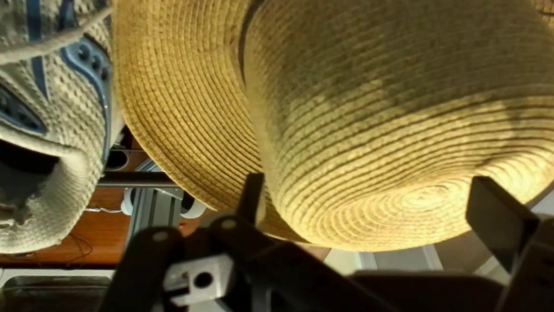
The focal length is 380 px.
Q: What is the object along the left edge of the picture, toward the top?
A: A white and blue shoe
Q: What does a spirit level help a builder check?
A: It helps check whether a surface is perfectly horizontal or vertical.
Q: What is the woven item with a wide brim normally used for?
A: It is worn on the head to shade the face and neck from the sun.
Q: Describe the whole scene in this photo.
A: A tan woven straw hat fills much of the view, with a worn white and blue shoe to its left. Dark gripper parts show along the bottom and right edges. Behind them are a reddish-brown surface, a metal post and some pale shapes.
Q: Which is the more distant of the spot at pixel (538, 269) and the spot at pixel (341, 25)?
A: spot at pixel (341, 25)
